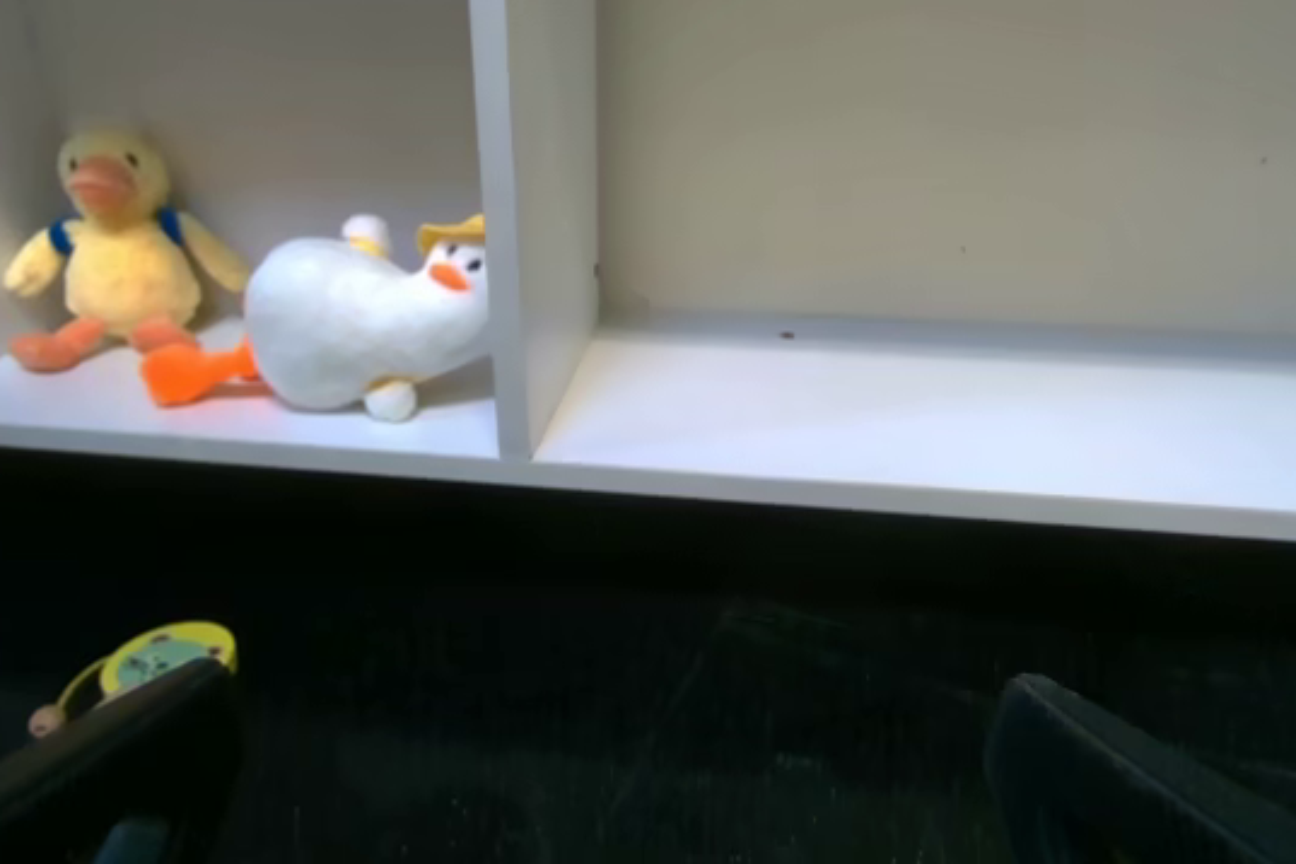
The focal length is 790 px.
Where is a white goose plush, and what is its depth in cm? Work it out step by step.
Position in the image: (360, 329)
Edges: (313, 240), (316, 409)
Apparent span = √((316 − 313)² + (409 − 240)²) = 169 px
Real span ≈ 7.4 cm
Distance = focal length × real span / apparent span = 790 × 7.4 / 169 = 34.6 cm
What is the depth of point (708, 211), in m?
0.459
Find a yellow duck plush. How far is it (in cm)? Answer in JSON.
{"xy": [124, 247], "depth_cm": 41.6}
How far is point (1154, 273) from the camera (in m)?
0.446
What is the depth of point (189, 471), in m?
0.502
